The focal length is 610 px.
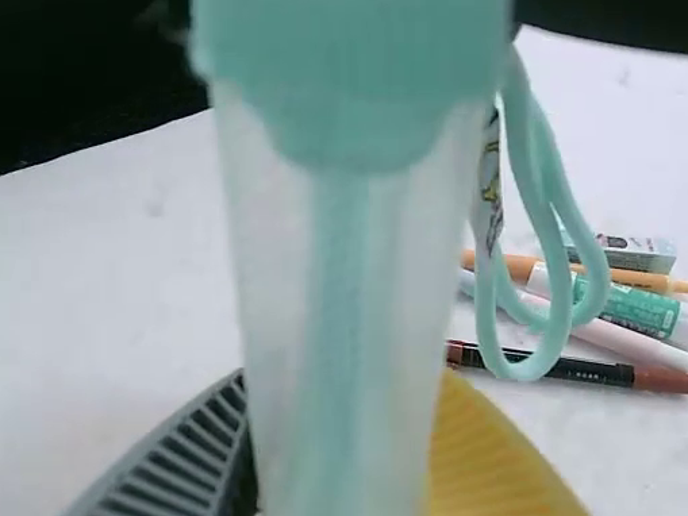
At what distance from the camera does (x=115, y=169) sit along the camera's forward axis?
1.371ft

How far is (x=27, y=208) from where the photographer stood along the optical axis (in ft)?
1.278

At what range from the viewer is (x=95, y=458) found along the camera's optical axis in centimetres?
25.6

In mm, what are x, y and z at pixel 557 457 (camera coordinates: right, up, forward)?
(85, -79, 246)

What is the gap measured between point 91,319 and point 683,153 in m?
0.368

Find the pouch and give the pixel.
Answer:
(344,246)

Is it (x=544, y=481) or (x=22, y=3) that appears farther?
(x=22, y=3)

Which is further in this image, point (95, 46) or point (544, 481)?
point (95, 46)

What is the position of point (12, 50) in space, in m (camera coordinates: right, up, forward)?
(-0.293, 0.184, 0.534)

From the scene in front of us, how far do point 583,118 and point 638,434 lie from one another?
25.0cm

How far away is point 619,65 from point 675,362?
298 mm

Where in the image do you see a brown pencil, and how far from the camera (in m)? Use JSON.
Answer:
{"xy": [594, 370], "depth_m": 0.266}

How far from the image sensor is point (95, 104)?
24.03 inches

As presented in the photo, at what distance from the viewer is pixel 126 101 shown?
2.056ft

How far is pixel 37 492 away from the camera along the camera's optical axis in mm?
245

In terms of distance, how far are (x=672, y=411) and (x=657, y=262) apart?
0.079 m

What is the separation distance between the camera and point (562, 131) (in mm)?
422

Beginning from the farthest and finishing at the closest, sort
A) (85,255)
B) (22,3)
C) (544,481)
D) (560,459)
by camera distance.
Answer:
1. (22,3)
2. (85,255)
3. (560,459)
4. (544,481)

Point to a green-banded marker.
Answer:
(614, 307)

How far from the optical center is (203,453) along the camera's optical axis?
0.378 ft
